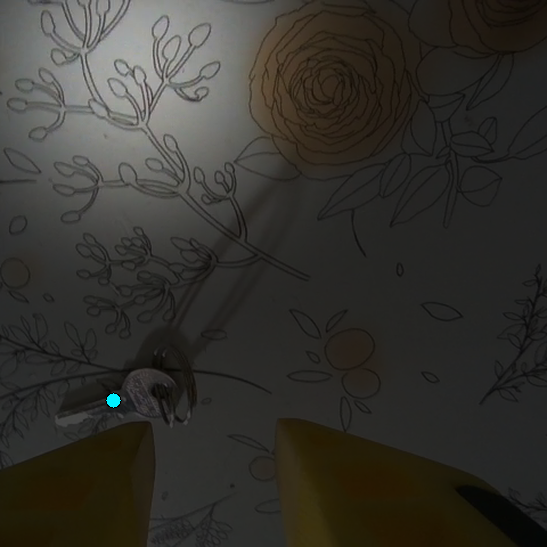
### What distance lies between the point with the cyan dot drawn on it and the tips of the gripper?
about 5 cm

